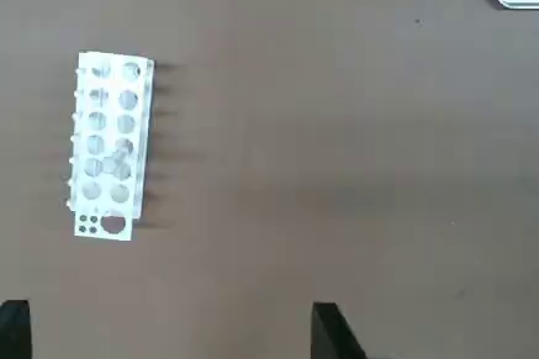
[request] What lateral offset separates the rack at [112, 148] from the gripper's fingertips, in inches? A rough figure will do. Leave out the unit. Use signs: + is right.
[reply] -4
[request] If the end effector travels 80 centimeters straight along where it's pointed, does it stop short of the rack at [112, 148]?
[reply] no
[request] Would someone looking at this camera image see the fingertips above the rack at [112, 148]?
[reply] no
